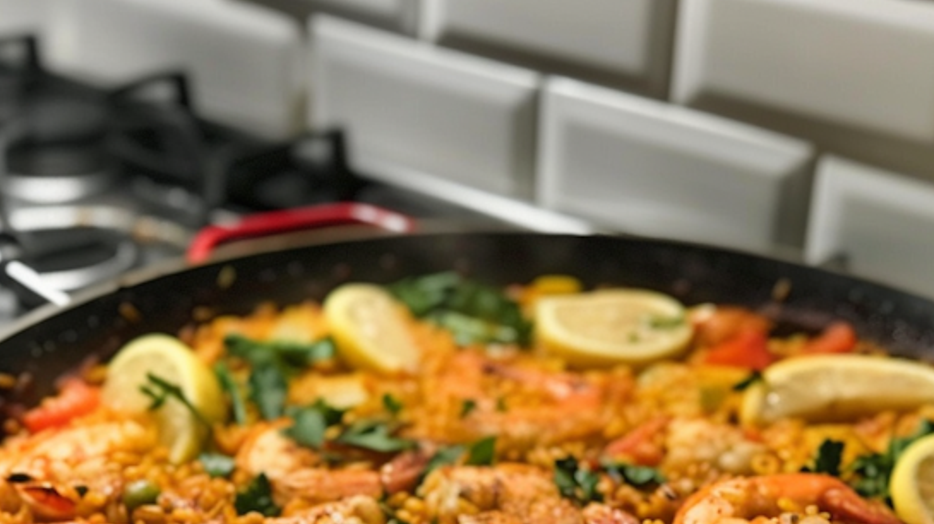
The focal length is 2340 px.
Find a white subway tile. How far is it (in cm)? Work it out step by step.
Location: (669, 168)
Edges: (538, 137), (802, 202)
Size in the image = sqrt((802 - 538)**2 + (202 - 137)**2) = 272 px
Physical size ~ 10.2 cm
Depth = focal length * physical size / size in the image = 2340 * 10.2 / 272 = 87.8 cm
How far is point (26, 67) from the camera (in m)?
1.069
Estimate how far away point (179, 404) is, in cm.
75.6
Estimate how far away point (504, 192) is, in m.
0.940
